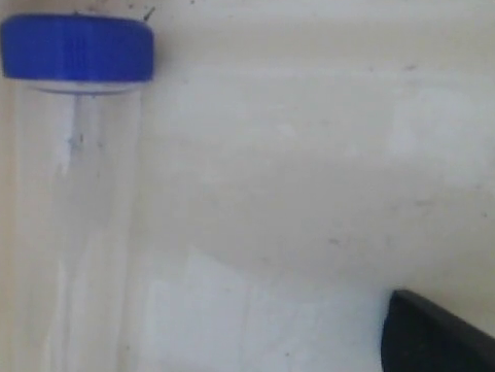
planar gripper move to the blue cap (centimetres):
left: 2.2, then up: 6.4
